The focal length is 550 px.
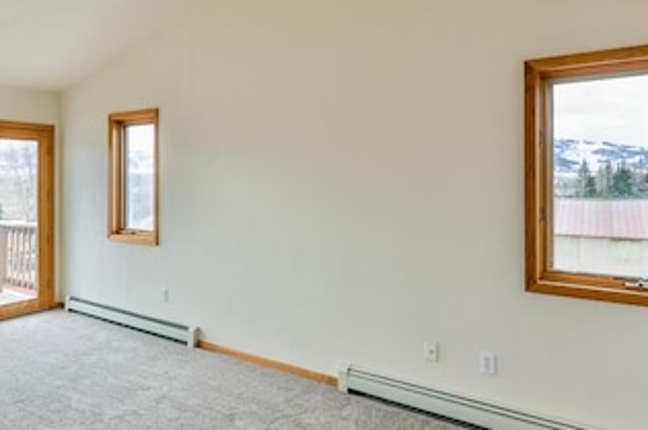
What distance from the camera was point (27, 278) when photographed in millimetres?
5706

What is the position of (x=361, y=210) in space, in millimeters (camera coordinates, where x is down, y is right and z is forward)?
(-47, 221, 3927)

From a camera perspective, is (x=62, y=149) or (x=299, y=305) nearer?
(x=299, y=305)

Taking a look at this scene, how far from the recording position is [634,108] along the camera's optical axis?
3221 millimetres

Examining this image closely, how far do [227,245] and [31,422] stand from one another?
1.94 metres

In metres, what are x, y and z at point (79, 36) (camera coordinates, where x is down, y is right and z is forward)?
(-1.57, -2.15, 4.40)

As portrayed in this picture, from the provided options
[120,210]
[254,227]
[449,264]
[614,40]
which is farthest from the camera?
[120,210]

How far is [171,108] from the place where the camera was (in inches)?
189

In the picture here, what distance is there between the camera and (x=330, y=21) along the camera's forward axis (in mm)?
3886

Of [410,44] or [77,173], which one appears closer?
[410,44]

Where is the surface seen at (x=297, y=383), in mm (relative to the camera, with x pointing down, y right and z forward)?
(1187, -232, 4136)

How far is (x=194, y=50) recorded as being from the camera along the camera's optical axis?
4587mm

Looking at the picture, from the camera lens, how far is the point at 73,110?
5558 mm

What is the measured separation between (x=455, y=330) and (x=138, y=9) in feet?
11.0

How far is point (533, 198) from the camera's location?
3.40 metres

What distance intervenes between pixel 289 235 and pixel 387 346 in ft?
3.38

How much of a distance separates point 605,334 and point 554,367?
331 millimetres

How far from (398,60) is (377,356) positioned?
6.54 ft

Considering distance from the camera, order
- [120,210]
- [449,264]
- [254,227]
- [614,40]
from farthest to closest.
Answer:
[120,210], [254,227], [449,264], [614,40]

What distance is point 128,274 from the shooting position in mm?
5226

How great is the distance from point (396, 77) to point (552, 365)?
1.91 m

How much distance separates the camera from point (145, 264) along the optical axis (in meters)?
5.10

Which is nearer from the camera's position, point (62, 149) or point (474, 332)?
point (474, 332)
